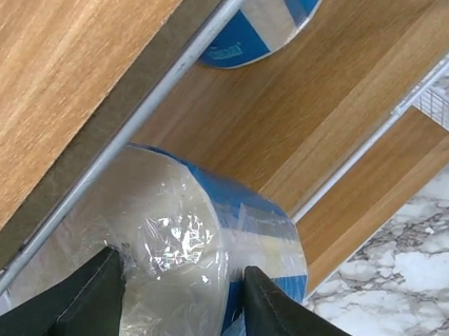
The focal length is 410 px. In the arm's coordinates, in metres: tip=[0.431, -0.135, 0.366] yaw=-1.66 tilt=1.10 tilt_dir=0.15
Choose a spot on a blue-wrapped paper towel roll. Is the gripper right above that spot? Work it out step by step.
Blue-wrapped paper towel roll: at (186, 229)
Going straight down, the gripper lands at: (186, 276)
Gap right in the image ≈ 0.010 m
Gap up in the image ≈ 0.014 m
Image right, in the arm's axes = (cos(yaw), sin(yaw)) = (cos(-1.66), sin(-1.66)) = (-0.089, -0.996)
Image up, in the arm's axes = (-sin(yaw), cos(yaw)) = (0.996, -0.089)
Move = gap right × image right + gap up × image up = 0.010 × (-0.089, -0.996) + 0.014 × (0.996, -0.089) = (0.013, -0.011) m
Target = tip + move = (0.431, -0.135) + (0.013, -0.011) = (0.444, -0.146) m
Distance to move = √(0.013² + (-0.011)²) = 0.017 m
Lined up (within 0.02 m)? 0.017 < 0.02, so yes
